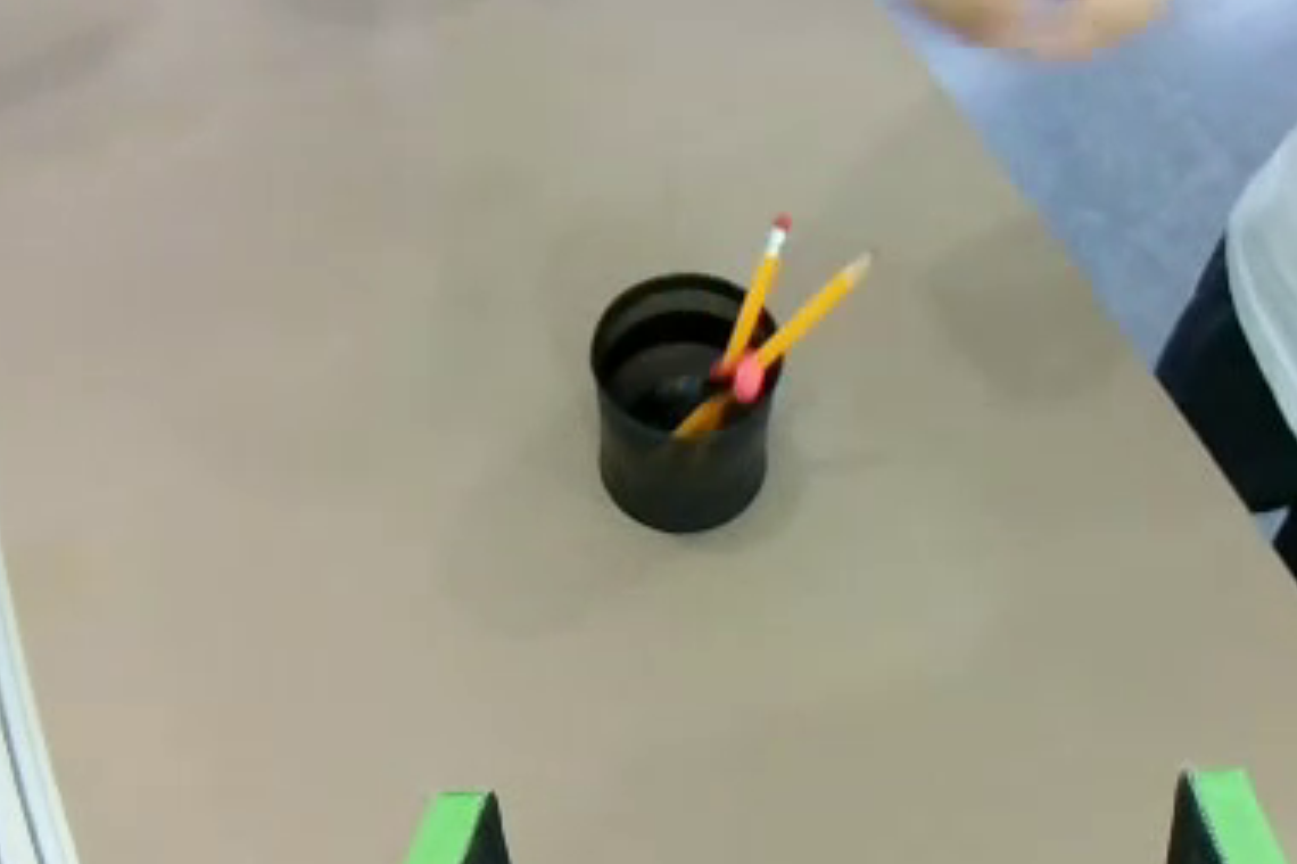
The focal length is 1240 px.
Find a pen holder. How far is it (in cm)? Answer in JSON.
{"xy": [663, 336], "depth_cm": 55.2}
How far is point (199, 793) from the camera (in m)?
0.505
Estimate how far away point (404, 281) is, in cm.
64.1
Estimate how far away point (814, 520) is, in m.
0.601
